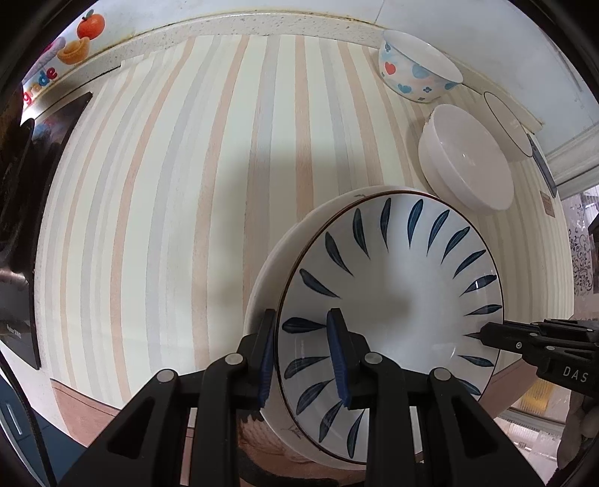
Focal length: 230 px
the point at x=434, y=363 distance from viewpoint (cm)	13.4
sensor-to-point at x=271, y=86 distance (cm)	19.2
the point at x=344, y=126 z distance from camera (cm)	19.1
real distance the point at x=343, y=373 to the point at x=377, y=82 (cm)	30.1
